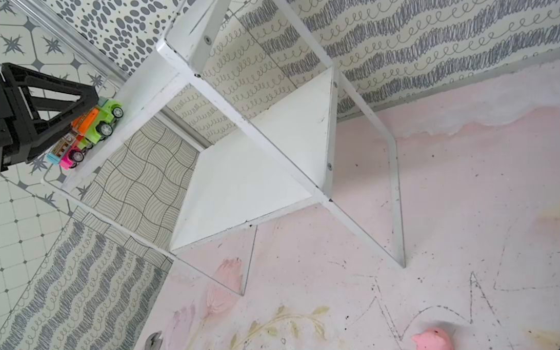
The spot at 33,144 from the spot at 222,243, distance, in inches?

19.5 inches

The spot at 107,280 from the spot at 224,278, distance, in inches?

12.4 inches

The spot at 141,49 from the spot at 511,219, distance, in inches?

28.3 inches

How big is the depth gap between the spot at 57,341 and the spot at 511,219, in inches?

11.0 inches

Is the gap between the camera and the spot at 141,49 smaller than 40 inches?

yes

How much distance separates the camera from the spot at 107,280, in inches?

29.8 inches

